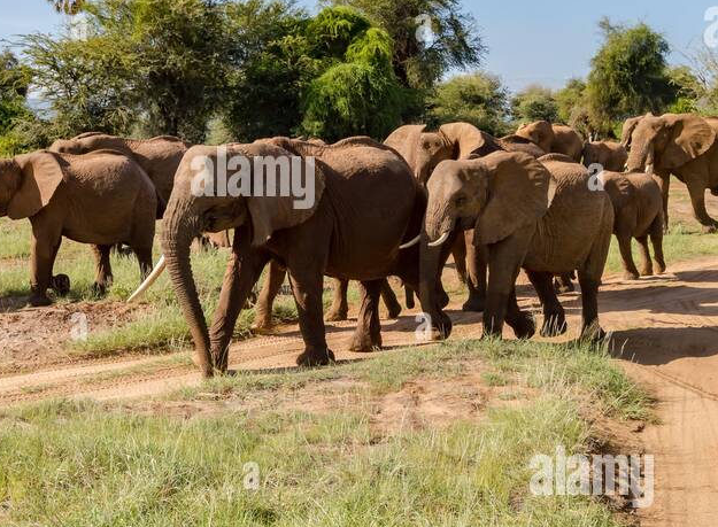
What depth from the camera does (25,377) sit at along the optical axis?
10552mm

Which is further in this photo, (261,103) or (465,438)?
(261,103)

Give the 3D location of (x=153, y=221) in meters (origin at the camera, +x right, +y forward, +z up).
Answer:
(-3.61, 15.68, 0.75)

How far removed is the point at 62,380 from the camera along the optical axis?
33.8 ft

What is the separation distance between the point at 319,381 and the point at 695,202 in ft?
51.7

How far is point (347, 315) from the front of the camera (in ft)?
48.5

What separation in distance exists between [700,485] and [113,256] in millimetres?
14712

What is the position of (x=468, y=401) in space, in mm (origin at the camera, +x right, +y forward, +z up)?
(998, 8743, -1282)

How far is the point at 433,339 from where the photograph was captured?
39.9 ft

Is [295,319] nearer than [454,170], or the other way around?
[454,170]

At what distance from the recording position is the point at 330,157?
11441 mm

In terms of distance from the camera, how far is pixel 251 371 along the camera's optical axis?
10.5 metres

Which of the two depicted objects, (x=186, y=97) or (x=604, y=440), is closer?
(x=604, y=440)

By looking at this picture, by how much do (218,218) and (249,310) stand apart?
12.9 ft

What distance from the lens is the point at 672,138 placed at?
2192 cm

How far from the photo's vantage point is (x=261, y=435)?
7.58 meters

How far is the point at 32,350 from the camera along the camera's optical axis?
11640 mm

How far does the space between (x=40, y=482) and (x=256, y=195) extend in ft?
14.2

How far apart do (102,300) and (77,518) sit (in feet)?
31.0

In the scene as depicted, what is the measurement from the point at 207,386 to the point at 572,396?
143 inches

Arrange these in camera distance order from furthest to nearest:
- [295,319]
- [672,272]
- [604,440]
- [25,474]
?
[672,272], [295,319], [604,440], [25,474]

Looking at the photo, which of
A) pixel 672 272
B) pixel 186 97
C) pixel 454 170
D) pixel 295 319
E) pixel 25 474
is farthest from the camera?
pixel 186 97

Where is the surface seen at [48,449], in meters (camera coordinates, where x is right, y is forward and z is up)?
(-2.42, 6.94, -1.45)
